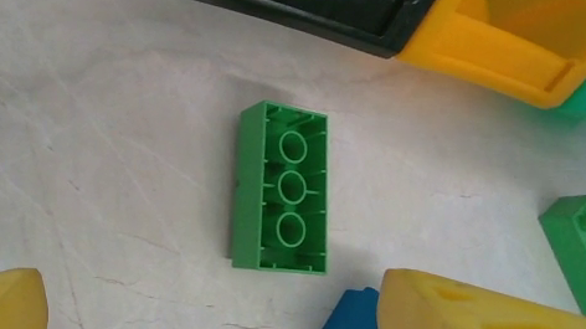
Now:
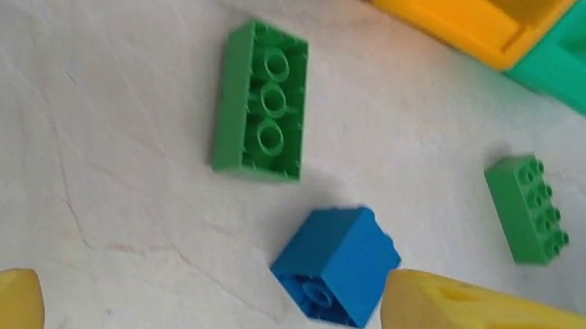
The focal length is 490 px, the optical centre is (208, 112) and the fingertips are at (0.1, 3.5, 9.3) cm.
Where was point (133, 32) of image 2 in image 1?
[138, 127]
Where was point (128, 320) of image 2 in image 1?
out of view
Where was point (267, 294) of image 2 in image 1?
out of view
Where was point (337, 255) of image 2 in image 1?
out of view
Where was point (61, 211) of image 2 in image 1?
out of view
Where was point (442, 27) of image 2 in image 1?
[477, 75]
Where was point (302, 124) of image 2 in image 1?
[325, 206]
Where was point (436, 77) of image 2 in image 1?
[476, 121]
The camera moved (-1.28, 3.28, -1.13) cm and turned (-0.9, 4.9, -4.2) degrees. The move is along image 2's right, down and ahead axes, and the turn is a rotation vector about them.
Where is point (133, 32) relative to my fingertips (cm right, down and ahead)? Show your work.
In image 1: (138, 127)
Lens distortion: small
Corrected for the turn = (138, 127) rotated by (0.9, -4.9, 4.2) degrees = (94, 113)
Shift in y = 113 − 32 = 81 px
Pixels from centre = 113 − 112 = 1 px
Depth = (focal length × move down − pixels from centre × move ahead) / shift = (490 × 3.28 − 1 × (-1.13)) / 81 = (1607.2 − (-1.13)) / 81 = 1608.33 / 81 = 19.9 cm
Right of the camera = (x − centre x) × depth / focal length = (133 − 208) × 19.9 / 490 = -3.0 cm
Down from the camera = (y − centre y) × depth / focal length = (32 − 112) × 19.9 / 490 = -3.2 cm
From the fingertips = (right, down, depth) − fingertips = (-3.0, -3.2, 19.9) − (0.1, 3.5, 9.3) = (-3.1, -6.7, 10.6) cm
Would the fingertips close on that exact spot? no
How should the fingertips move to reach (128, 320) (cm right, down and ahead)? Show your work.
In image 1: out of view, so can't triangulate
Depth by eye ≈ 17.4 cm
Right of the camera = (x − centre x) × depth / focal length = (128 − 208) × 17.4 / 490 = -2.8 cm
Down from the camera = (y − centre y) × depth / focal length = (320 − 112) × 17.4 / 490 = 7.4 cm
From the fingertips = (right, down, depth) − fingertips = (-2.8, 7.4, 17.4) − (0.1, 3.5, 9.3) = (-2.9, 3.9, 8.1) cm
Would the fingertips close on that exact spot? no
